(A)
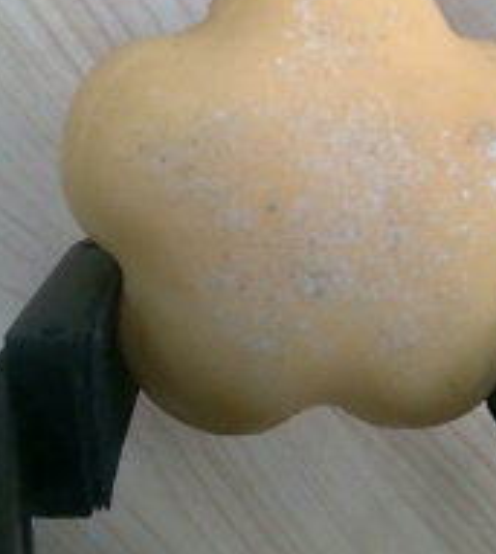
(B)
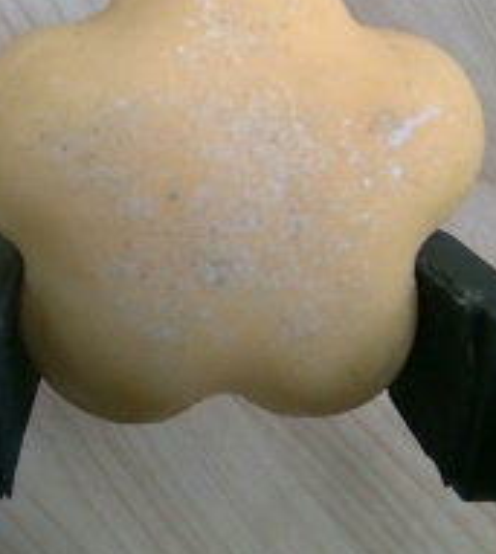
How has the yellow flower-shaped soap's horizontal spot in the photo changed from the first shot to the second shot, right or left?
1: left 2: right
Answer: 1
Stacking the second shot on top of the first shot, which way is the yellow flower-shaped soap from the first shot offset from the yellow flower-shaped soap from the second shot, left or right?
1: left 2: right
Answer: 2
